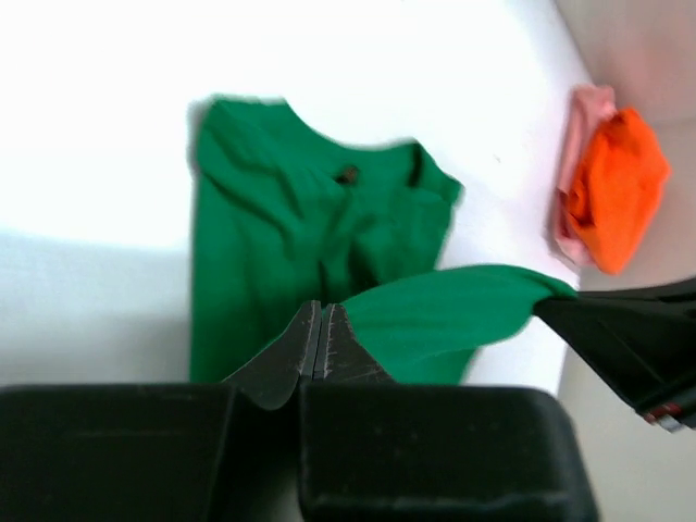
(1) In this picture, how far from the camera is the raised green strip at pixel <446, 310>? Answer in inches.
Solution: Estimated at 9.7 in.
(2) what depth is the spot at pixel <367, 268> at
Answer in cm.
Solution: That's 29.8 cm.
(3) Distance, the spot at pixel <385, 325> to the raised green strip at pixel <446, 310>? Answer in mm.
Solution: About 46 mm apart.
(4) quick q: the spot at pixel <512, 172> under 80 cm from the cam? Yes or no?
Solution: yes
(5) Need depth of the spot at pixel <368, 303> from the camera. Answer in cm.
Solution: About 21.3 cm.
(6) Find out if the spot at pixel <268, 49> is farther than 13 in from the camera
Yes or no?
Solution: no
